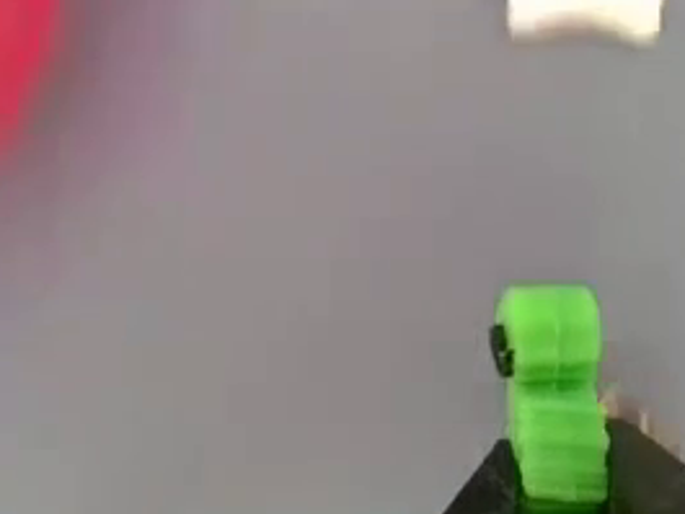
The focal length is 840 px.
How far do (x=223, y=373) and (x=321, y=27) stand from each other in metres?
0.062

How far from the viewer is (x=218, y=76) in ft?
0.475

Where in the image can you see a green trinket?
(549, 404)

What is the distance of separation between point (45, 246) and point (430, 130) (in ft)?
0.225

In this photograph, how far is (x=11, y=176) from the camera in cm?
14.9

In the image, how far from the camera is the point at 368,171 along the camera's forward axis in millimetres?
145

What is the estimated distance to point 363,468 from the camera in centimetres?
15.0

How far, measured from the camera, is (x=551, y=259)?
0.474 ft

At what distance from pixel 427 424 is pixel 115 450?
0.184ft

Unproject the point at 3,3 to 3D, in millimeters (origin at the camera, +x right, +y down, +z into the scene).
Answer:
(-53, -40, 142)

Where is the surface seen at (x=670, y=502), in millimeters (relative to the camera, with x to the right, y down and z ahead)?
(31, 23, 75)

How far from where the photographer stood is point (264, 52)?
5.67 inches

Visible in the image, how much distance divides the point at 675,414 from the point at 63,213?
0.113m

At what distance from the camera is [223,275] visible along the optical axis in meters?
0.148

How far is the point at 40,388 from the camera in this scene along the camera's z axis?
0.500 ft
